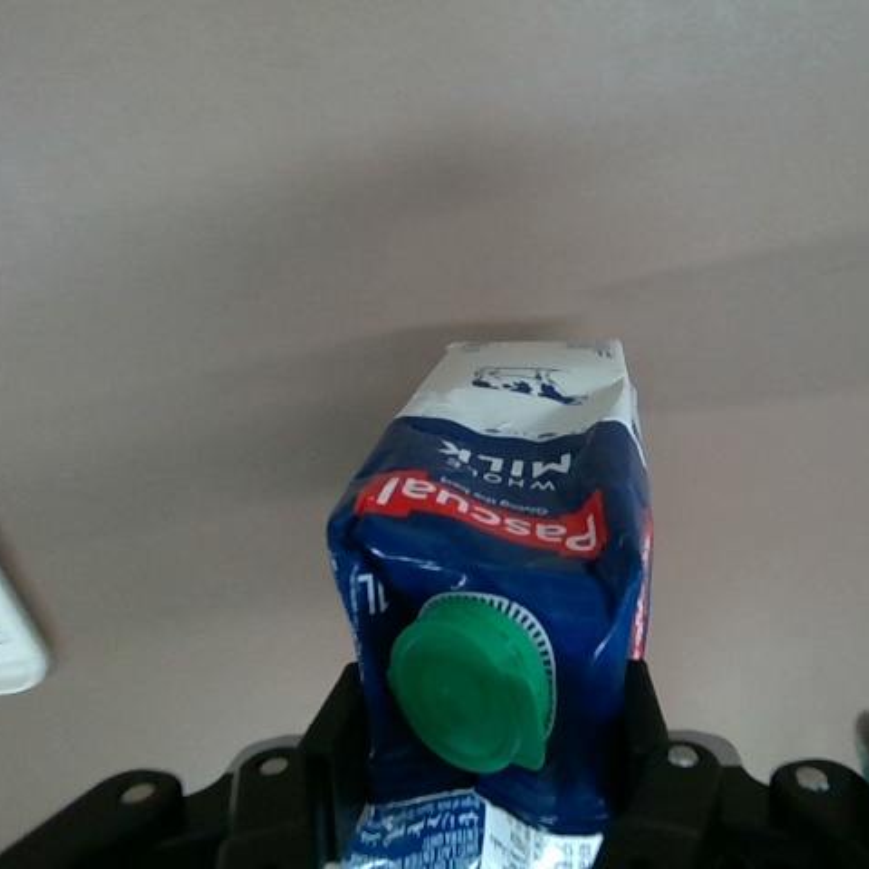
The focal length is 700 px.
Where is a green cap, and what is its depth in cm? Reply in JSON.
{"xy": [471, 687], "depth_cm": 12.1}
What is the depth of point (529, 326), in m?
0.383
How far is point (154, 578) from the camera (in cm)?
47.1
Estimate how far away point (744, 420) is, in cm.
40.4
